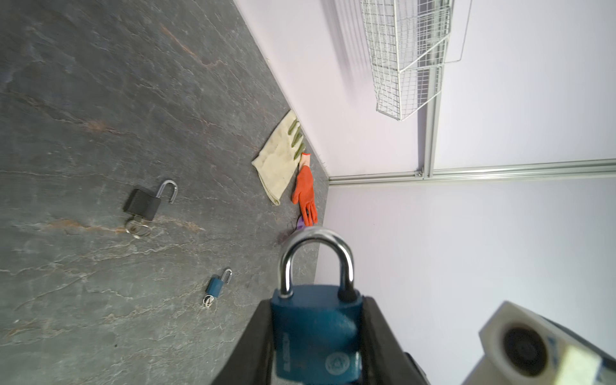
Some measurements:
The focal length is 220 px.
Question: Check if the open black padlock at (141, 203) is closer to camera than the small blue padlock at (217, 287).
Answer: Yes

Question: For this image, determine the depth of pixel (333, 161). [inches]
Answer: About 35.4 in from the camera.

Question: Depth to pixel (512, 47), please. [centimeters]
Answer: 44.7 cm from the camera.

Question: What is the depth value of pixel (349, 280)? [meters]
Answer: I'd say 0.087 m.

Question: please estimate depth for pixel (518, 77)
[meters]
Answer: Maybe 0.495 m.

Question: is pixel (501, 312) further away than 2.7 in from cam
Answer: Yes

